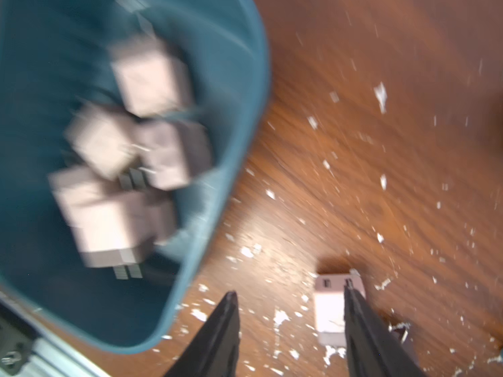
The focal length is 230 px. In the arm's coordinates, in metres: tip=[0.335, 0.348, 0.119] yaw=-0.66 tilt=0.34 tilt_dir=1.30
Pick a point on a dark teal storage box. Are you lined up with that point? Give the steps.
Dark teal storage box: pixel (64, 15)
Where the gripper would land: (300, 221)
Offset right in the picture ≈ -0.168 m
Offset up in the picture ≈ 0.147 m
Picture right, in the arm's axes = (cos(yaw), sin(yaw)) = (cos(-0.66), sin(-0.66)) = (0.790, -0.613)
Picture up, in the arm's axes = (-sin(yaw), cos(yaw)) = (0.613, 0.790)
Move = offset right × picture right + offset up × picture up = -0.168 × (0.790, -0.613) + 0.147 × (0.613, 0.790) = (-0.043, 0.219) m
New position = tip + move = (0.335, 0.348) + (-0.043, 0.219) = (0.292, 0.567) m
Distance to move = √((-0.043)² + 0.219²) = 0.223 m
Lined up (within 0.02 m)? 0.223 ≥ 0.02, so no
